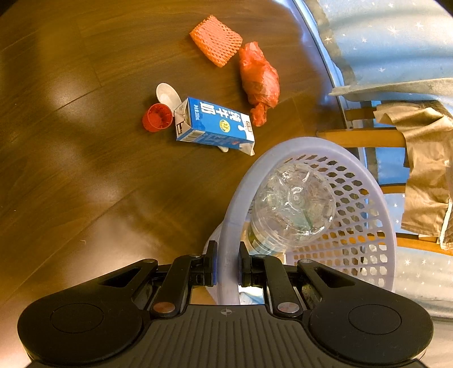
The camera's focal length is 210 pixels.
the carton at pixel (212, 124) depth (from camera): 0.260 m
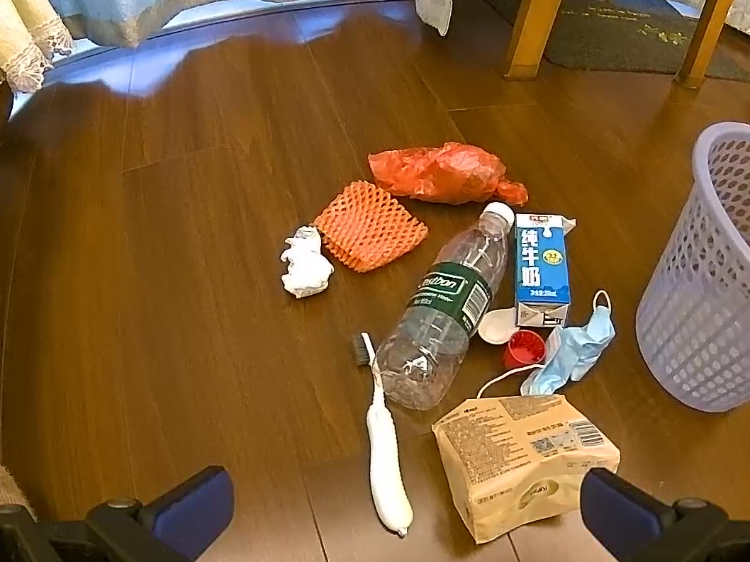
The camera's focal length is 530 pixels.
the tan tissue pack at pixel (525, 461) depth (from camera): 0.342 m
